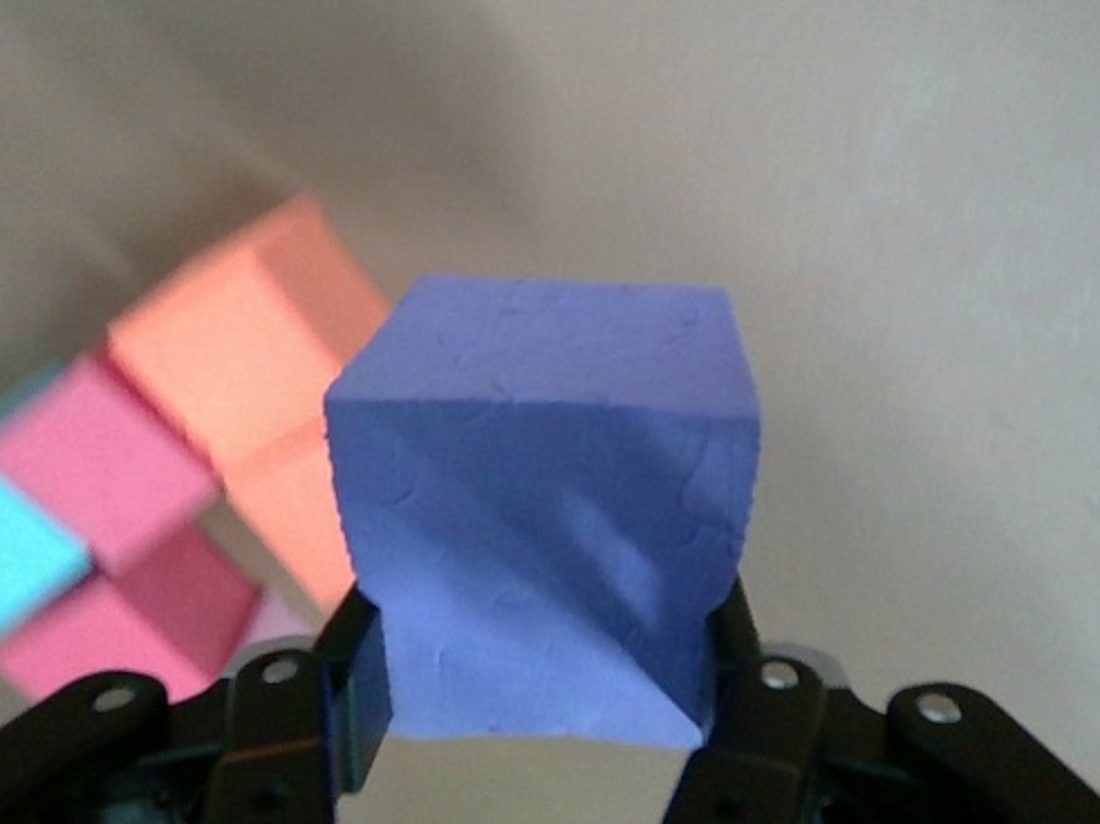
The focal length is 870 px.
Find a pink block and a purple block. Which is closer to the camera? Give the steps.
Pink block: pixel (86, 448), depth ≈ 28.9 cm
Purple block: pixel (547, 442), depth ≈ 12.1 cm
Depths: 12.1 < 28.9
Answer: purple block
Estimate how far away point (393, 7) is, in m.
0.291
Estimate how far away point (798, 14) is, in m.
0.291
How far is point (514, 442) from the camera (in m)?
0.121
